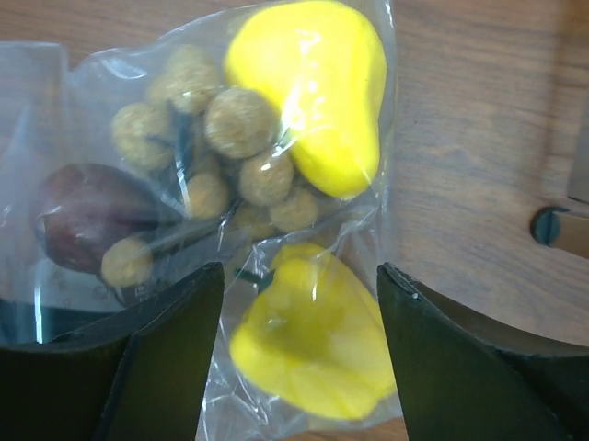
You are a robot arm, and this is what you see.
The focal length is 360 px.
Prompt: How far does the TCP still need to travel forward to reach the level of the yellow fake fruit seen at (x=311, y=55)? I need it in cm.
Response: 7.7 centimeters or so.

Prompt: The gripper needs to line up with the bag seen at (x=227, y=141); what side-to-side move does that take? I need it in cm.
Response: Around 3.2 centimeters left.

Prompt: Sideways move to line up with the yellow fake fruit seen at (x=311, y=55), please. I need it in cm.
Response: My estimate is 0.5 centimeters right.

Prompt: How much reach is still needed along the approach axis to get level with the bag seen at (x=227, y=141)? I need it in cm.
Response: 5.1 centimeters ahead.

